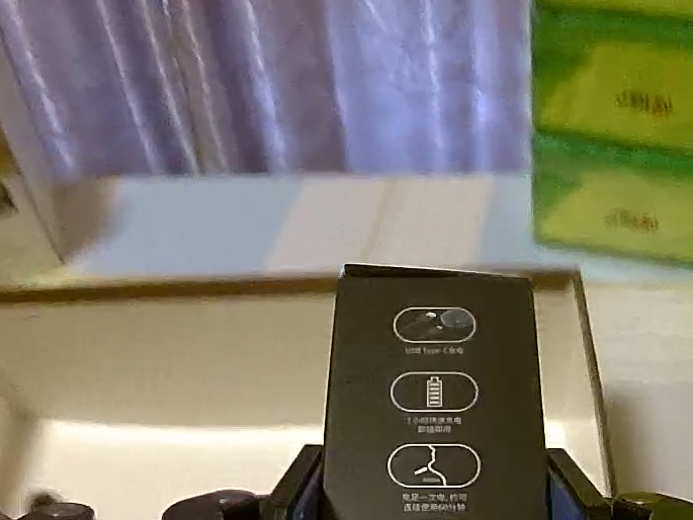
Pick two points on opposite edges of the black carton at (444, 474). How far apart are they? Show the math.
Physical size ≈ 3.6 cm
Edges: (324, 467), (546, 480)
Size in pixels = √((546 − 324)² + (480 − 467)²) = 222 px
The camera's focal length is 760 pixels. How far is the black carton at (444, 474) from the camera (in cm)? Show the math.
Depth = focal length × physical size ÷ size in pixels = 760 × 3.6 ÷ 222 = 12.3 cm
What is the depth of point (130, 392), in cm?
39.6
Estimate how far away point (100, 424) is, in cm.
42.2
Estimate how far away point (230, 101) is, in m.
1.455
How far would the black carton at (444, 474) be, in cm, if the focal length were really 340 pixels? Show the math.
Depth = focal length × physical size ÷ size in pixels = 340 × 3.6 ÷ 222 = 5.5 cm
